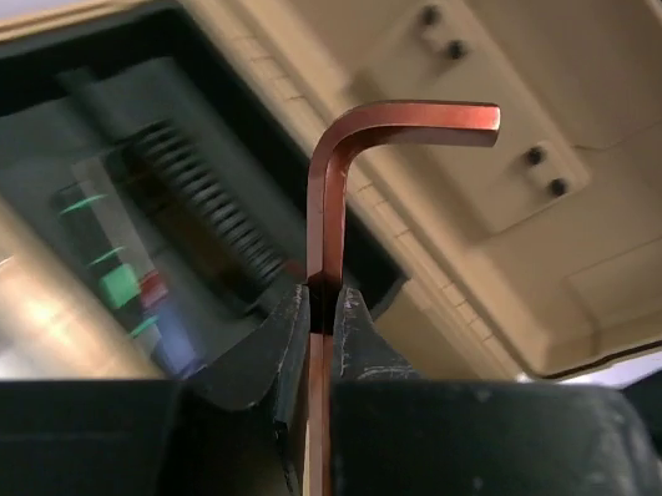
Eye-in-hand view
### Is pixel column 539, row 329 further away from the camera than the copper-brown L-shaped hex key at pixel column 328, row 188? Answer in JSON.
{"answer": true}

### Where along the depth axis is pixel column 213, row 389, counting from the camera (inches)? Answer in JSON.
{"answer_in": 3}

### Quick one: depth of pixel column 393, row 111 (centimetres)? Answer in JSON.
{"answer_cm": 12}

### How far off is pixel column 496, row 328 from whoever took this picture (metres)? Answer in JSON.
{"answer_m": 0.41}

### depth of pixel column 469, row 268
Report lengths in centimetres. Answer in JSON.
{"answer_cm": 42}

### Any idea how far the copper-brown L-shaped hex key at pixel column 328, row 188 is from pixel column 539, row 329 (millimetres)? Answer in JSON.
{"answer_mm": 361}

